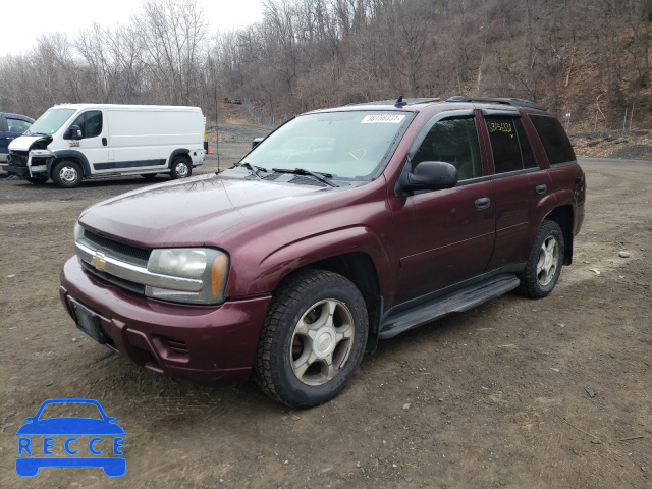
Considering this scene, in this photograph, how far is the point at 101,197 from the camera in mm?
11383

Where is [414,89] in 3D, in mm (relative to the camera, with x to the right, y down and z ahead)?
(8033, -14163, 44812)

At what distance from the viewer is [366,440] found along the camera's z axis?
2580 millimetres

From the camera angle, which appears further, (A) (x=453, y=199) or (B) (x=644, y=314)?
(B) (x=644, y=314)

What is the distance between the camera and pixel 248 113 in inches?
2301

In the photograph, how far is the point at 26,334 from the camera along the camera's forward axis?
384 centimetres

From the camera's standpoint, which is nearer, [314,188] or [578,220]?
[314,188]

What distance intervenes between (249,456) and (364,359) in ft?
4.11

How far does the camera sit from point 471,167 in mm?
3742

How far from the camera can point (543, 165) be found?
447 cm

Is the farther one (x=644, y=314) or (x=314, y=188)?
(x=644, y=314)

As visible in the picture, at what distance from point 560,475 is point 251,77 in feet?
231

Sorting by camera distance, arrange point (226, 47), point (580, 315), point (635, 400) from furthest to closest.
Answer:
1. point (226, 47)
2. point (580, 315)
3. point (635, 400)

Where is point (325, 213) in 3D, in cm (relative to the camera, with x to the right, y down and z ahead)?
(0, -18, 280)

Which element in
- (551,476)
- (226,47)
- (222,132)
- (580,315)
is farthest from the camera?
(226,47)

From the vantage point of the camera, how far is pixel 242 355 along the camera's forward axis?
2492mm

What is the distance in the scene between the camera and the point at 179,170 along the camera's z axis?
47.4 ft

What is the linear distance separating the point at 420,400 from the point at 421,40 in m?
51.3

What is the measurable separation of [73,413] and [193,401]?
659 mm

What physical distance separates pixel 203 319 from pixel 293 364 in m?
0.66

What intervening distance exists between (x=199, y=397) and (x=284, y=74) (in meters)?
64.7

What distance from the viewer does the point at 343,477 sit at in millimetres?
2314

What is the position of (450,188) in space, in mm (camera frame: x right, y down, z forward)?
(885, -394, 3484)
